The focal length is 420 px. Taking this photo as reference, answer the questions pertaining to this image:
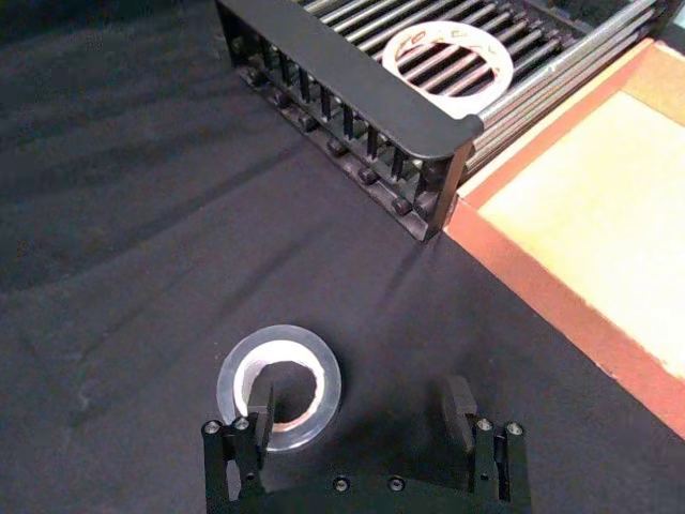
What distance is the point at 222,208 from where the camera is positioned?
0.916 ft

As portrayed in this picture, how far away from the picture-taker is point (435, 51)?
0.337m

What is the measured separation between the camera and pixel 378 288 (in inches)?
9.78

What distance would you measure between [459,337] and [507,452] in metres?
0.088

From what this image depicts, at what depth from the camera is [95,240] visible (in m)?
0.270

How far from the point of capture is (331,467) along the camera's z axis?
0.205 meters

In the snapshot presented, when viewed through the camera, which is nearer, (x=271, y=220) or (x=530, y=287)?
(x=530, y=287)

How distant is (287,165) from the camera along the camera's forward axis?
29.5cm

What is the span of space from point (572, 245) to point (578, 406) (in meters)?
0.096

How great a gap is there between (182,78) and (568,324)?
13.14 inches

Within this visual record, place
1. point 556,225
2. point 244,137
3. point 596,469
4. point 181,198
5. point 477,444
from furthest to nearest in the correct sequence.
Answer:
point 244,137 → point 181,198 → point 556,225 → point 596,469 → point 477,444

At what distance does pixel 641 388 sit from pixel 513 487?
0.114 metres

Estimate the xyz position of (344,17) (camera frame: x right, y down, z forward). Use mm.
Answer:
(-1, -212, 361)

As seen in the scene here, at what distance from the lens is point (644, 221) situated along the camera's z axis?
0.264m

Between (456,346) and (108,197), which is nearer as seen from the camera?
(456,346)

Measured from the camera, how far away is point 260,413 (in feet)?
0.539

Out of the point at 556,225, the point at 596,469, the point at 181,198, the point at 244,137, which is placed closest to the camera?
the point at 596,469

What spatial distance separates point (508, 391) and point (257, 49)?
0.952ft

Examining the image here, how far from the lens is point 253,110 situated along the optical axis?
321mm

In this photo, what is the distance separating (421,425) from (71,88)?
0.368 metres

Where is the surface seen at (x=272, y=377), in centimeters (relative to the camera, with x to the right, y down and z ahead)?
(-3.9, 6.1, 22.5)

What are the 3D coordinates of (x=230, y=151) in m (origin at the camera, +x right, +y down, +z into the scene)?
(-0.082, -0.080, 0.302)

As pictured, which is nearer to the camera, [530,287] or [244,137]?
[530,287]
